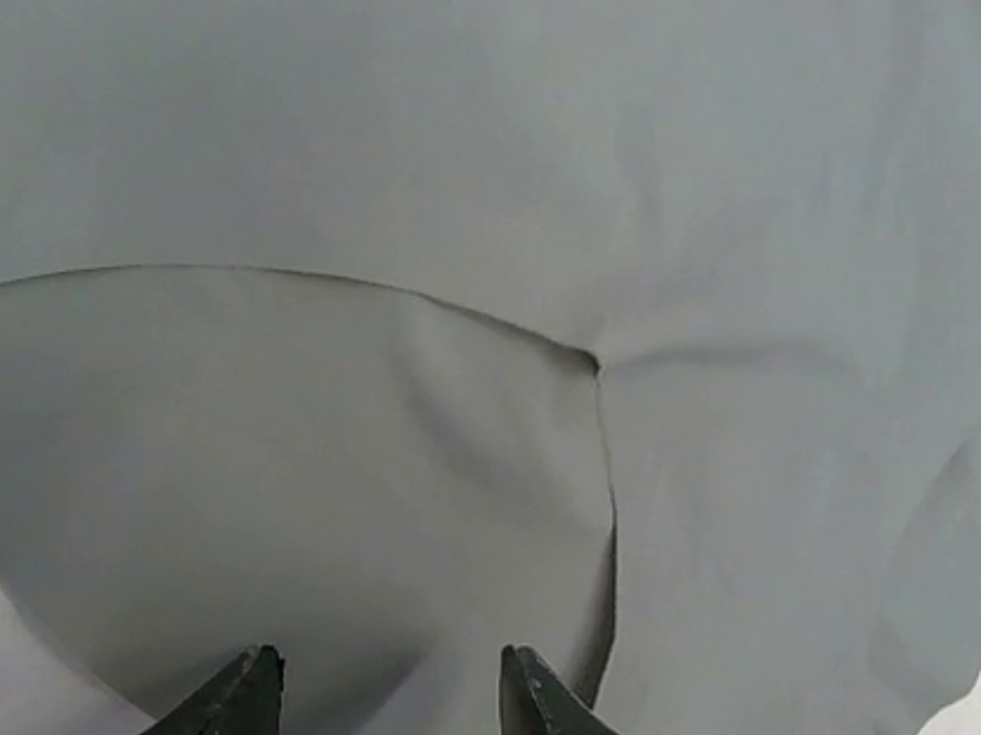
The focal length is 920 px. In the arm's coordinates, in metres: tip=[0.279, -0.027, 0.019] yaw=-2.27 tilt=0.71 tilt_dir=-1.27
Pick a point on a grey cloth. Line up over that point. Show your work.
Grey cloth: at (762, 258)
Going straight down, the gripper lands at: (367, 635)
Offset right in the image ≈ 0.082 m
Offset up in the image ≈ 0.064 m
Image right, in the arm's axes = (cos(yaw), sin(yaw)) = (cos(-2.27), sin(-2.27)) = (-0.644, -0.765)
Image up, in the arm's axes = (-sin(yaw), cos(yaw)) = (0.765, -0.644)
Move = offset right × image right + offset up × image up = 0.082 × (-0.644, -0.765) + 0.064 × (0.765, -0.644) = (-0.004, -0.104) m
Goal = tip + move = (0.279, -0.027) + (-0.004, -0.104) = (0.275, -0.131) m
Length of the move = √((-0.004)² + (-0.104)²) = 0.104 m
Already lined up (within 0.02 m)? 0.104 ≥ 0.02, so no
